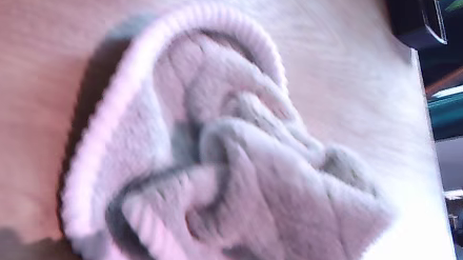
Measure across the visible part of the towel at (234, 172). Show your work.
Physical size ~ 12.1 cm
Edge pixels: (99, 103), (370, 243)
Apparent size = sqrt((370 - 99)**2 + (243 - 103)**2) = 305 px
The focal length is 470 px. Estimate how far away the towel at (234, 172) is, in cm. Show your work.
Depth = focal length * physical size / apparent size = 470 * 12.1 / 305 = 18.6 cm
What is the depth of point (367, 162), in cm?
47.2
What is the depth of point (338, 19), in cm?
48.1
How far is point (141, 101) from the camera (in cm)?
20.4
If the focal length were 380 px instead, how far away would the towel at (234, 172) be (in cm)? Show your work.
Depth = focal length * physical size / apparent size = 380 * 12.1 / 305 = 15.1 cm
